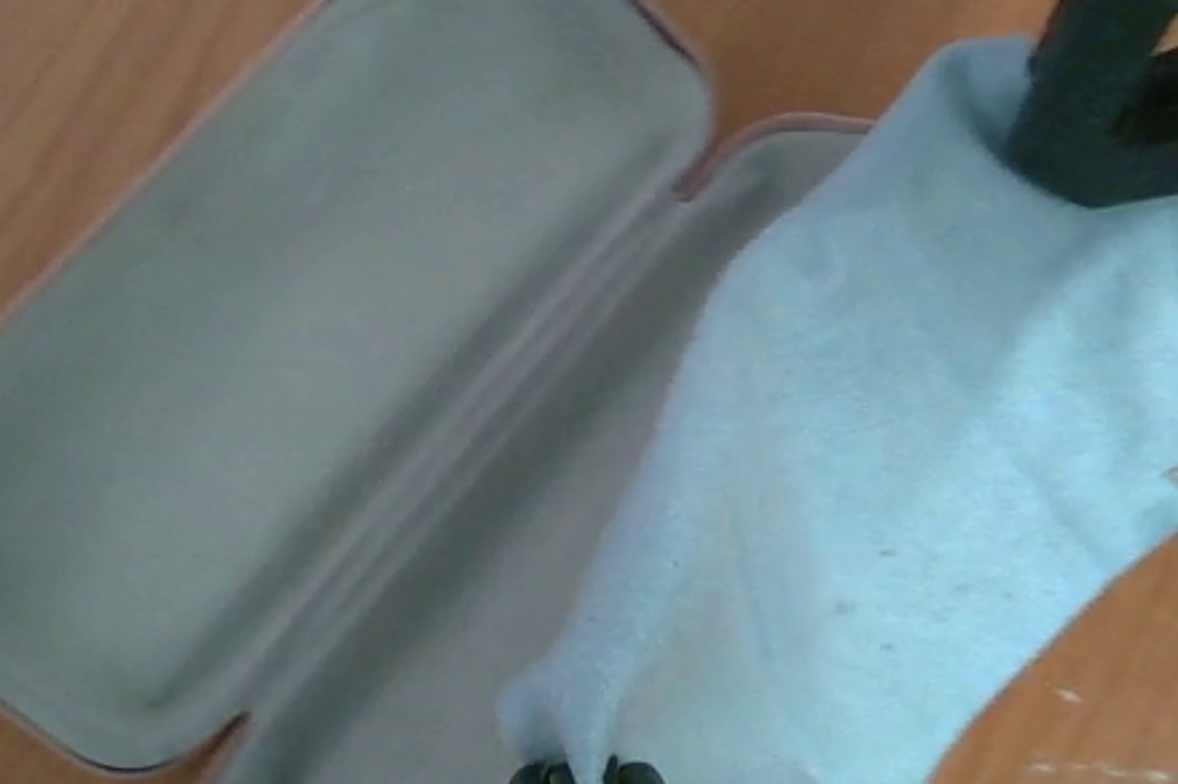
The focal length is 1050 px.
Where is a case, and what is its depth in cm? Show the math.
Pixel: (283, 471)
Edges: (90, 760), (707, 136)
Apparent size = sqrt((707 - 90)^2 + (760 - 136)^2) = 878 px
Actual size ≈ 15.2 cm
Distance = focal length * actual size / apparent size = 1050 * 15.2 / 878 = 18.2 cm
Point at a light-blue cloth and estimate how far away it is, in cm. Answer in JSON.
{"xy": [961, 387], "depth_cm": 13.5}
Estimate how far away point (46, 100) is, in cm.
23.2
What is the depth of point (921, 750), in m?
0.137
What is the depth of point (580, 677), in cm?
10.6
